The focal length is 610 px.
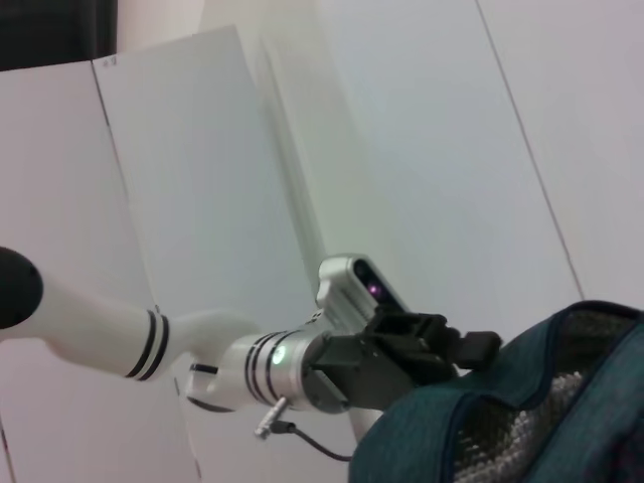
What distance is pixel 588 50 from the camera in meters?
0.647

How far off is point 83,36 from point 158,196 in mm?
2776

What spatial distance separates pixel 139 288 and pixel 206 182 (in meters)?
0.299

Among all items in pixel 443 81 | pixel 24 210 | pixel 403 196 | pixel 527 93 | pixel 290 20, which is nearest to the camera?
pixel 527 93

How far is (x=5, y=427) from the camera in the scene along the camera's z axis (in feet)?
4.450

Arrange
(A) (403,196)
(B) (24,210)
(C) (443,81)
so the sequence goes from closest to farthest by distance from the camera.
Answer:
(C) (443,81), (A) (403,196), (B) (24,210)

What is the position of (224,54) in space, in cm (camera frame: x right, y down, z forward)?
(-25.8, -46.9, 151.9)

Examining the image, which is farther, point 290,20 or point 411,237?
point 290,20

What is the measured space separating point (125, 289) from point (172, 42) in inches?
24.46

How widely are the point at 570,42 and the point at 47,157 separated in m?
1.236

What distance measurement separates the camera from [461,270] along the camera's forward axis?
927 mm

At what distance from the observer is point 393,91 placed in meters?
0.976

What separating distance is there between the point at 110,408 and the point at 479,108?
3.504 feet

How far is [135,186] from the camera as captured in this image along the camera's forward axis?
1477mm

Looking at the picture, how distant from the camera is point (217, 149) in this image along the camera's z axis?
1497mm

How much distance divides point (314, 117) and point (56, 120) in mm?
671

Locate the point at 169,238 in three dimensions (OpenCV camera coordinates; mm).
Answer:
(-383, -12, 1466)

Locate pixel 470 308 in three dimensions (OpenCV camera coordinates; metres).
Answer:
(0.215, 0.098, 0.929)

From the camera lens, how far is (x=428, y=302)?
40.49 inches

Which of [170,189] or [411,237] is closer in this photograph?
[411,237]

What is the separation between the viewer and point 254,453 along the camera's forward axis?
141.9cm

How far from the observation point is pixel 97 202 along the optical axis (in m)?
1.470
